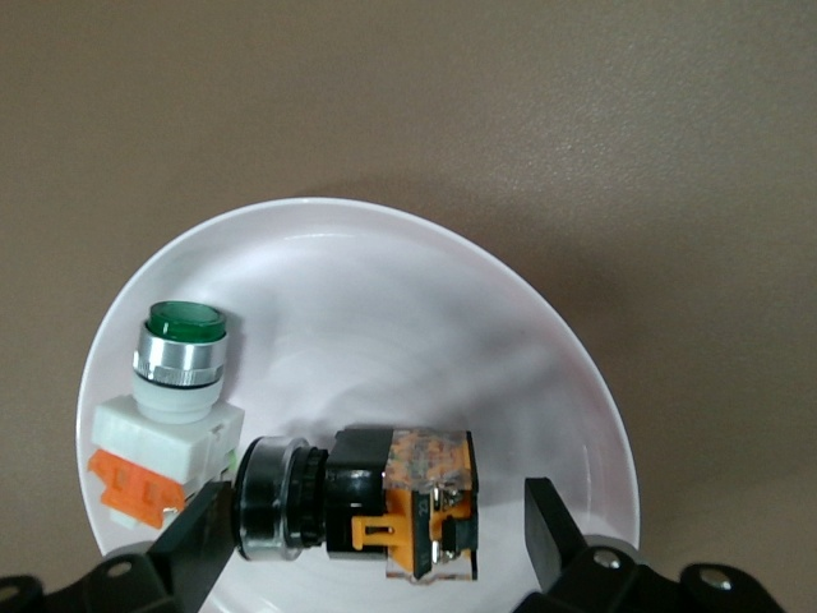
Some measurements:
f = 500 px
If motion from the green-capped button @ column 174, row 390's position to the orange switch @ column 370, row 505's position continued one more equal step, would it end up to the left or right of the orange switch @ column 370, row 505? right
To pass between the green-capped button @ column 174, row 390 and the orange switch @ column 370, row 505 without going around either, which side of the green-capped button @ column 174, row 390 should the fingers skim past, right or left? right
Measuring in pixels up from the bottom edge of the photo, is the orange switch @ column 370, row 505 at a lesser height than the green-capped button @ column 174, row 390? yes
